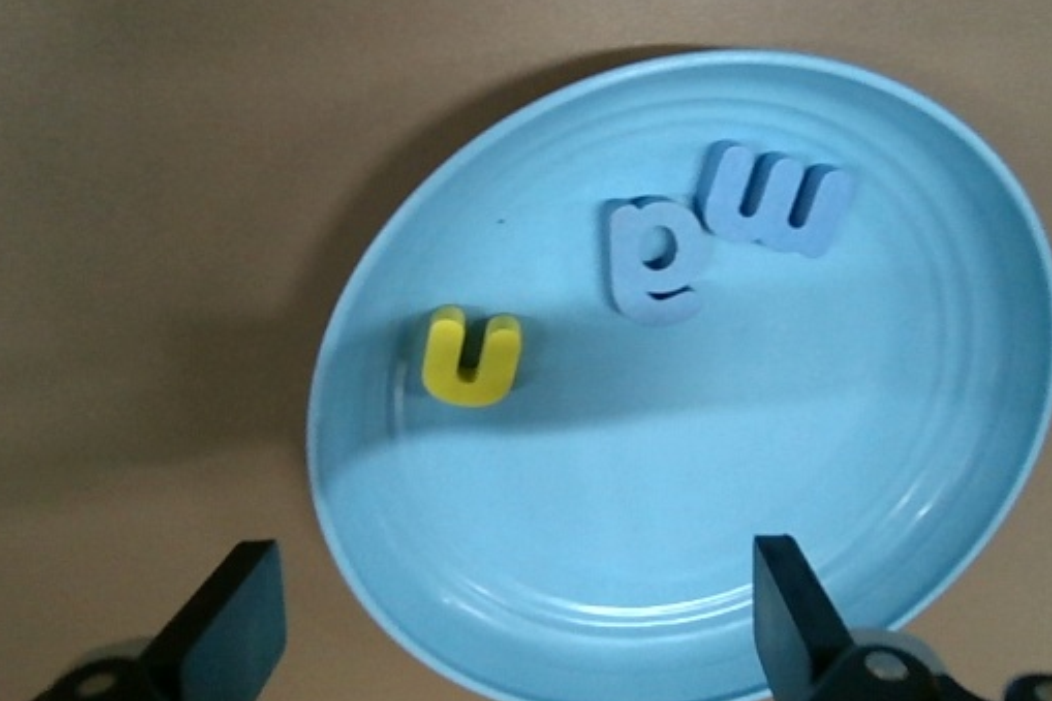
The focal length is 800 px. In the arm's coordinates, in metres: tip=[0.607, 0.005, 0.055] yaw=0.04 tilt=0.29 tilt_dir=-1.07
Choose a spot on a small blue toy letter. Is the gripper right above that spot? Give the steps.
Small blue toy letter: at (658, 238)
Going straight down, the gripper lands at: (503, 411)
Gap right in the image ≈ 0.041 m
Gap up in the image ≈ 0.045 m
Image right, in the arm's axes = (cos(yaw), sin(yaw)) = (cos(0.04), sin(0.04)) = (0.999, 0.040)
Image up, in the arm's axes = (-sin(yaw), cos(yaw)) = (-0.040, 0.999)
Move = gap right · image right + gap up · image up = 0.041 · (0.999, 0.040) + 0.045 · (-0.040, 0.999) = (0.039, 0.047) m
New position = tip + move = (0.607, 0.005) + (0.039, 0.047) = (0.646, 0.052) m
Length of the move = √(0.039² + 0.047²) = 0.061 m
Lined up (within 0.02 m)? 0.061 ≥ 0.02, so no
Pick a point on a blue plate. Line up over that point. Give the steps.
Blue plate: at (850, 400)
Going straight down, the gripper lands at: (503, 411)
Gap right in the image ≈ 0.100 m
Gap up in the image ≈ -0.008 m
Image right, in the arm's axes = (cos(yaw), sin(yaw)) = (cos(0.04), sin(0.04)) = (0.999, 0.040)
Image up, in the arm's axes = (-sin(yaw), cos(yaw)) = (-0.040, 0.999)
Move = gap right · image right + gap up · image up = 0.100 · (0.999, 0.040) + (-0.008) · (-0.040, 0.999) = (0.100, -0.004) m
New position = tip + move = (0.607, 0.005) + (0.100, -0.004) = (0.707, 0.001) m
Length of the move = √(0.100² + (-0.004)²) = 0.100 m
Already lined up (within 0.02 m)? 0.100 ≥ 0.02, so no
